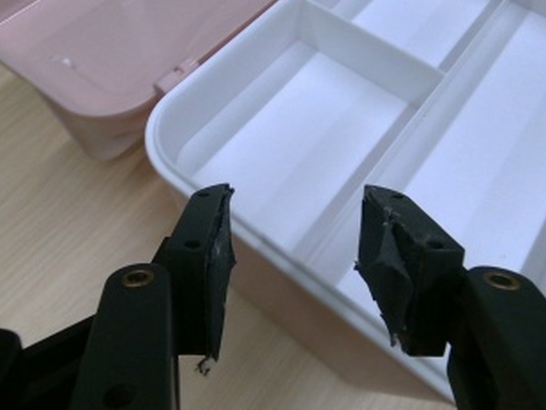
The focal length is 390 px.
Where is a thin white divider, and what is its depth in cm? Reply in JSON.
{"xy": [382, 62], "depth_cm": 18.0}
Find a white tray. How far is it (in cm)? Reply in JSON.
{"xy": [447, 94], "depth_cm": 18.9}
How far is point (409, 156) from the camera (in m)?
0.176
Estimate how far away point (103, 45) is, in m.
0.214
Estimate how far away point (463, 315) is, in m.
0.071
